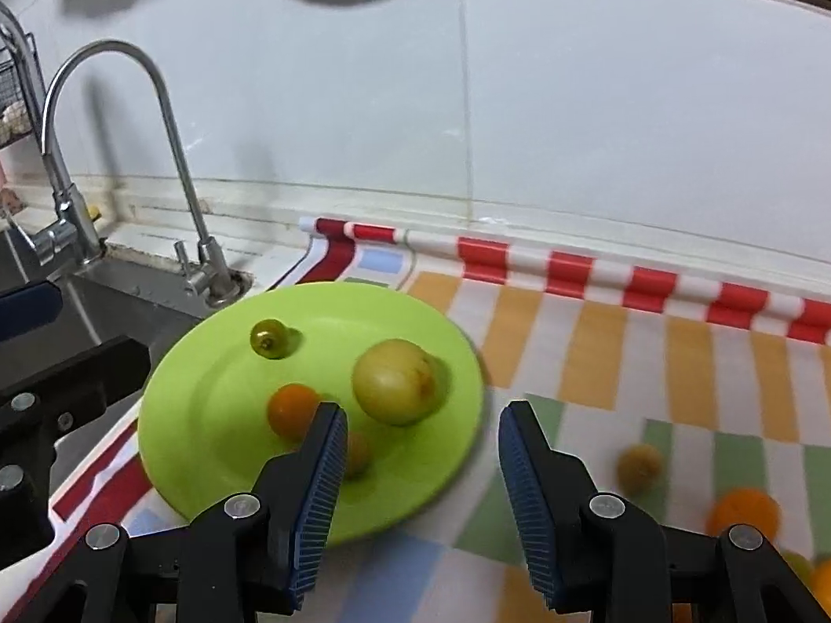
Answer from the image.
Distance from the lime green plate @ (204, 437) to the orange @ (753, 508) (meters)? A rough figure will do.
About 0.31 meters

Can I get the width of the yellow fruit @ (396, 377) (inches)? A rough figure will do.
About 2 inches

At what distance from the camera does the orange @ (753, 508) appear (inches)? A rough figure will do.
About 7 inches

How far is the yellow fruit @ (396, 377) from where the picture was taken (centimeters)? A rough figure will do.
About 26 centimeters

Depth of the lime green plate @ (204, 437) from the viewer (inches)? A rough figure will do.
About 11 inches

